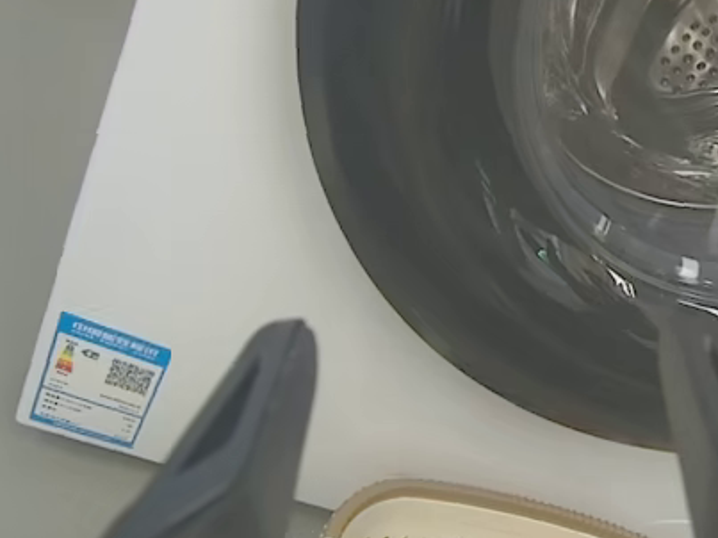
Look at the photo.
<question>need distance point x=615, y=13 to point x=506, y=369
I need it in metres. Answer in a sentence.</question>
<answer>Point x=506, y=369 lies at a distance from point x=615, y=13 of about 0.206 m.</answer>
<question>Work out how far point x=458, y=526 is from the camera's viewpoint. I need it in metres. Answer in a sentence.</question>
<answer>Point x=458, y=526 sits 0.587 m from the camera.</answer>
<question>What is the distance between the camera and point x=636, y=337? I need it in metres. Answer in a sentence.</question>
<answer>The estimated depth of point x=636, y=337 from the camera is 0.482 m.</answer>
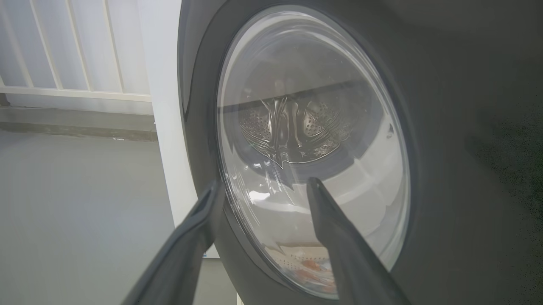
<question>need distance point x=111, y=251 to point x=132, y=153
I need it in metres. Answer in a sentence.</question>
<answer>Point x=132, y=153 lies at a distance from point x=111, y=251 of about 0.582 m.</answer>
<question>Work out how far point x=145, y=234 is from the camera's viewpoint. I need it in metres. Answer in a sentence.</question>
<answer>Point x=145, y=234 sits 0.681 m from the camera.</answer>
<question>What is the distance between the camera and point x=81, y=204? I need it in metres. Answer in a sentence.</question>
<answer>The estimated depth of point x=81, y=204 from the camera is 0.757 m.</answer>
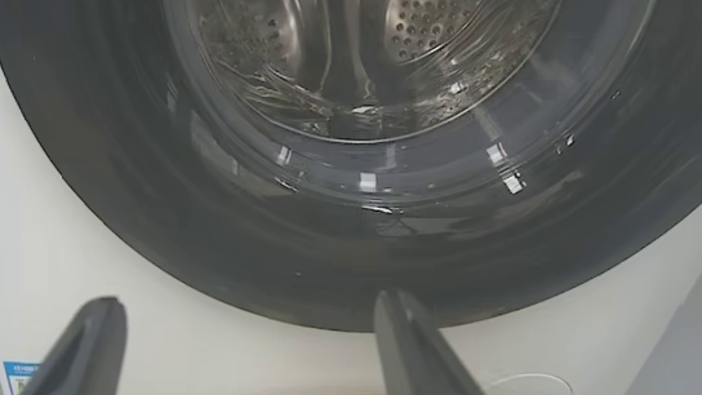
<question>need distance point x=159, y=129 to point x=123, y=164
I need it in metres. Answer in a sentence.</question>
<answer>Point x=123, y=164 lies at a distance from point x=159, y=129 of about 0.031 m.</answer>
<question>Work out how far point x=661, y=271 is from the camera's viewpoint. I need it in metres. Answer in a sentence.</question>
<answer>Point x=661, y=271 sits 0.554 m from the camera.</answer>
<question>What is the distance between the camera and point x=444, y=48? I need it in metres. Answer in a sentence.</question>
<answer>The estimated depth of point x=444, y=48 from the camera is 0.465 m.</answer>
